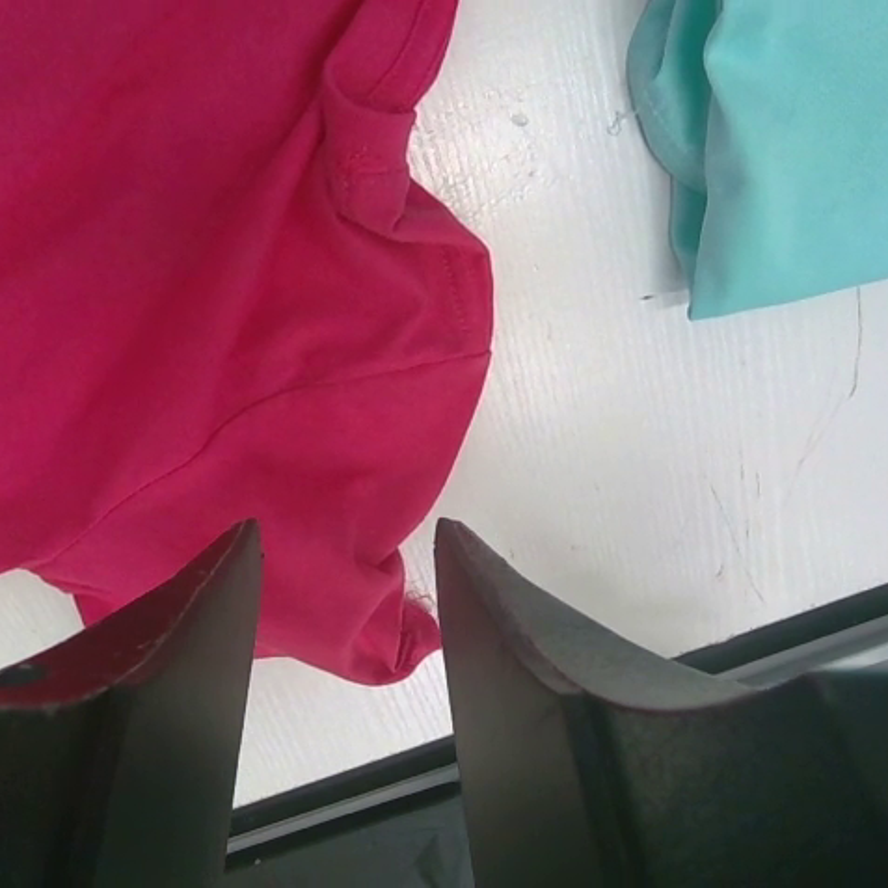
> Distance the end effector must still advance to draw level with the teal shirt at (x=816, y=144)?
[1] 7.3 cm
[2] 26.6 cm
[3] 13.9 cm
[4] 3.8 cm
3
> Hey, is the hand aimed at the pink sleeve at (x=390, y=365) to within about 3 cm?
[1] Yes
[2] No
2
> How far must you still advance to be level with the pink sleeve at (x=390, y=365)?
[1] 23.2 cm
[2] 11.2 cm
2
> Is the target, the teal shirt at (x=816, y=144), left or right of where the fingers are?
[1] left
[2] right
2
